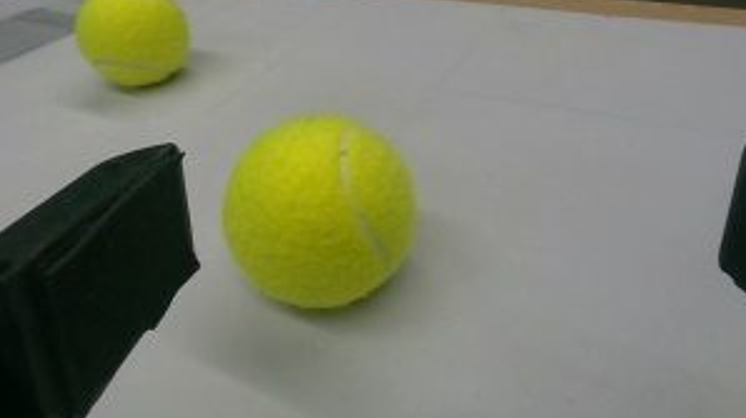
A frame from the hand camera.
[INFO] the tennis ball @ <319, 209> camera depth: 161 millimetres
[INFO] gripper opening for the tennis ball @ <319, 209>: 61 millimetres
